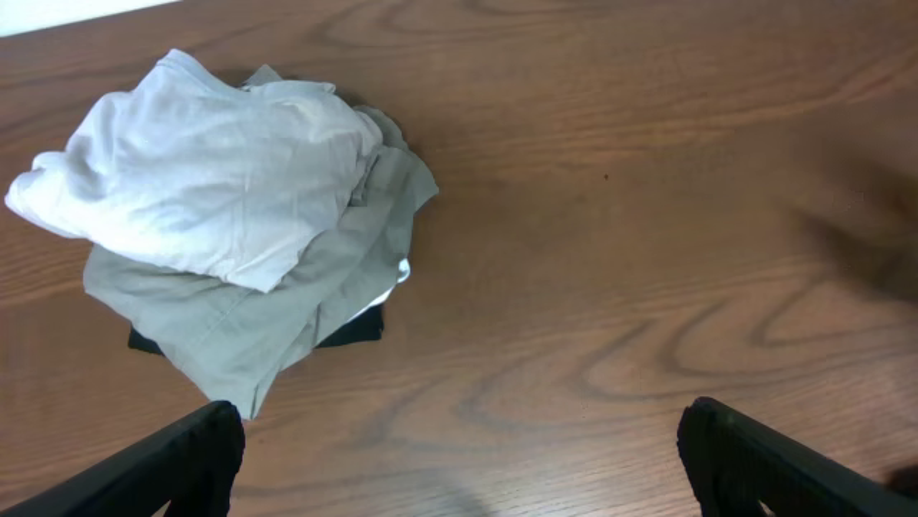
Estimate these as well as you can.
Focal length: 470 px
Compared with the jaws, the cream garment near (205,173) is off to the left.
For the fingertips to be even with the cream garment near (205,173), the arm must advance 0.258 meters.
